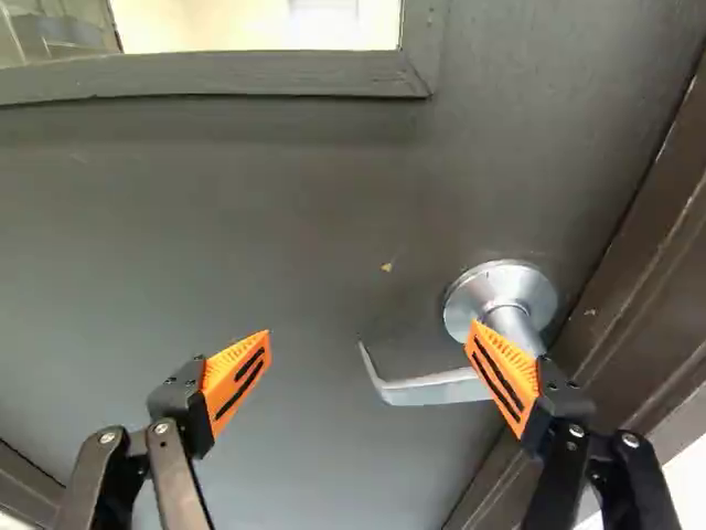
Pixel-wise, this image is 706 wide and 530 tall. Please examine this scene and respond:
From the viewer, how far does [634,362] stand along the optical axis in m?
0.161

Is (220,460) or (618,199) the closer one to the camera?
(618,199)

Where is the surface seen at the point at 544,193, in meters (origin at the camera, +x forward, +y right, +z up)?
(0.169, 0.118, 0.054)

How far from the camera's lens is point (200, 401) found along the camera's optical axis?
11.5 centimetres

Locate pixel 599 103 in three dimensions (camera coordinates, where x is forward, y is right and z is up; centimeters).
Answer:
(14.2, 13.3, 9.7)

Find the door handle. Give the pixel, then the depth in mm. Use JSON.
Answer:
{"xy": [507, 304], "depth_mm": 198}

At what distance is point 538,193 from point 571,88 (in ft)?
0.187

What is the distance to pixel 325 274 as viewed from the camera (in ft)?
0.689

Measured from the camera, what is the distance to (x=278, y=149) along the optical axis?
16.5 cm

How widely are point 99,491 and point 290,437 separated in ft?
0.973

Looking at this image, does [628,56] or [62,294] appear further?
[62,294]

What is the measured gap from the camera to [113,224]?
0.199 m

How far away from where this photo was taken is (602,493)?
0.100 meters

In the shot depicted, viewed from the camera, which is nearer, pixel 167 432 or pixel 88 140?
pixel 167 432

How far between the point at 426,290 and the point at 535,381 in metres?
0.102

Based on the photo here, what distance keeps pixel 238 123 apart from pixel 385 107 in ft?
0.293

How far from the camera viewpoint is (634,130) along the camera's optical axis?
147 mm

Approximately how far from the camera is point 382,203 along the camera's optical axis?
17.9 cm
